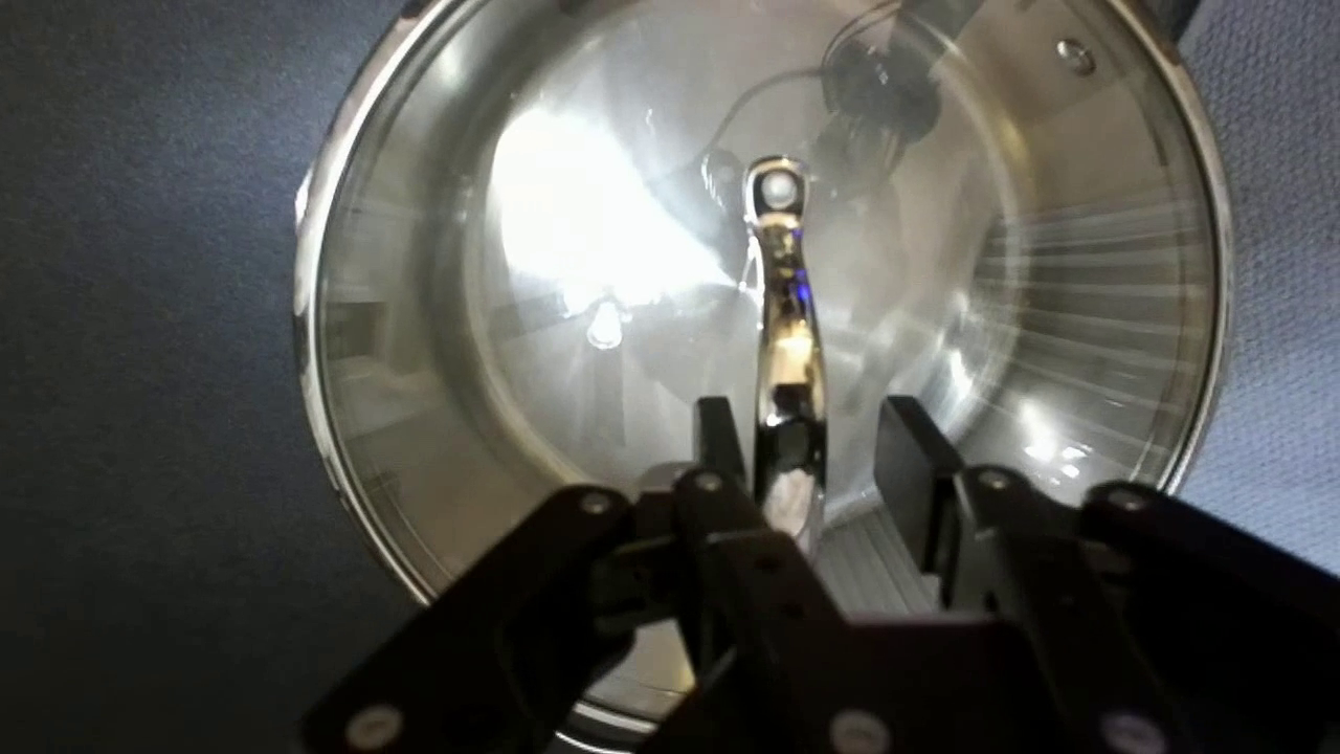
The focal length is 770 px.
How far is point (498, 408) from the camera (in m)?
0.315
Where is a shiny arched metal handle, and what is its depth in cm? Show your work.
Position in the image: (788, 401)
Endpoints: (758, 355), (821, 353)
Span in pixels = sqrt((821 - 758)^2 + (355 - 353)^2) = 63 px
Physical span: about 1.2 cm
Depth = focal length * physical span / span in pixels = 770 * 1.2 / 63 = 14.7 cm
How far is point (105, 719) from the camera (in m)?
0.381
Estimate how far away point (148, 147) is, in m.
0.296
